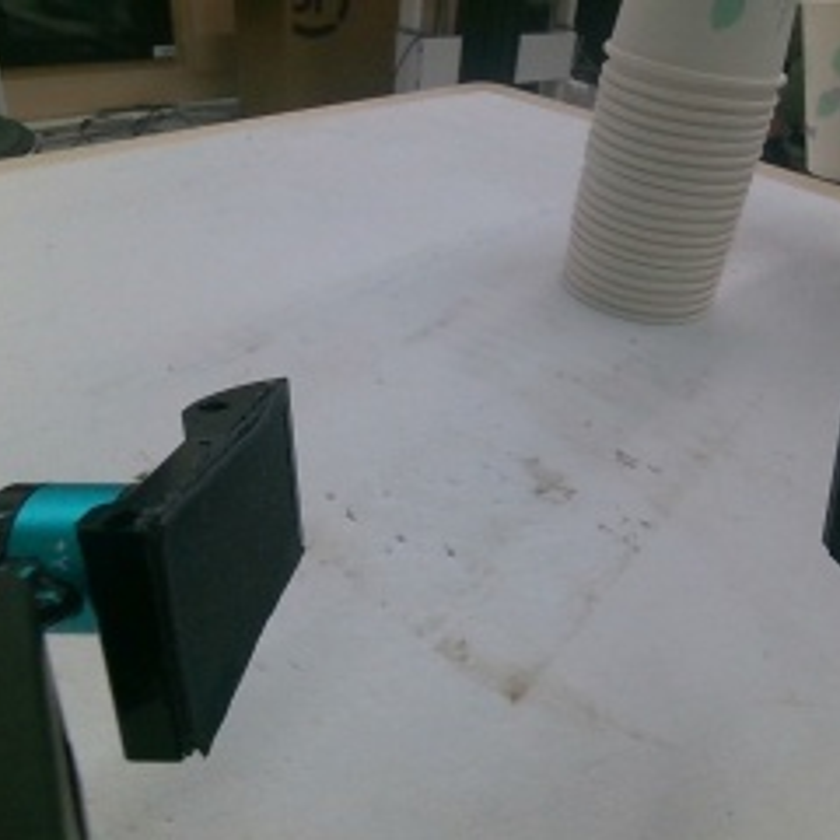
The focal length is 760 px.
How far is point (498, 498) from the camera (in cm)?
22.6
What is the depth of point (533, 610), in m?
0.193
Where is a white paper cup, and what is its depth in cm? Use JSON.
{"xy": [712, 36], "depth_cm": 27.1}
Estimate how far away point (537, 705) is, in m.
0.171
